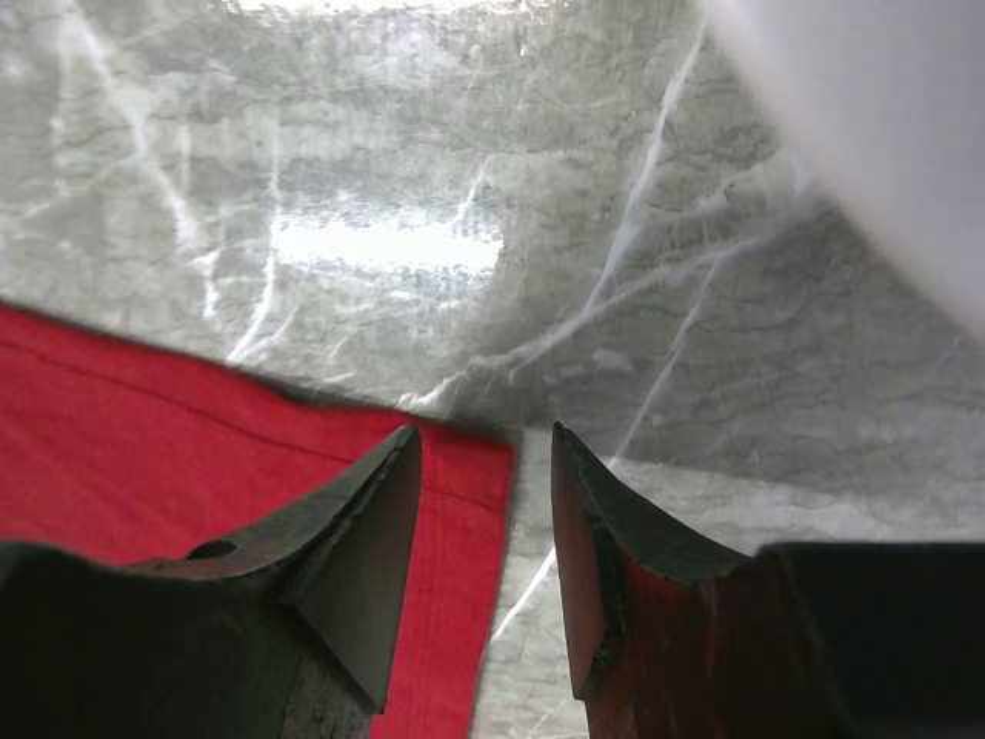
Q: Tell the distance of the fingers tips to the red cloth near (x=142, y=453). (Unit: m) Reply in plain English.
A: The gap is 0.129 m.
